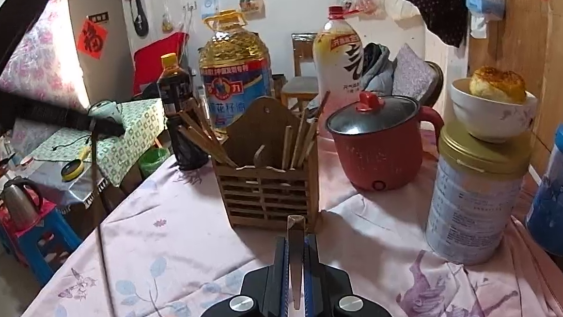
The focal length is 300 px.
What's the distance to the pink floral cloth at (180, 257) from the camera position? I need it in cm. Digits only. 43.3
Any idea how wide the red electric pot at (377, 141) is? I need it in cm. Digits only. 15.1
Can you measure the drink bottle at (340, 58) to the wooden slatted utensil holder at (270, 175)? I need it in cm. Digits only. 30.3
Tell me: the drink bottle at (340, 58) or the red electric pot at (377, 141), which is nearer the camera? red electric pot
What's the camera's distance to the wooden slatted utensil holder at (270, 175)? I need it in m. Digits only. 0.415
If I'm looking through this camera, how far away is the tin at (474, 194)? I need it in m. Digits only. 0.315
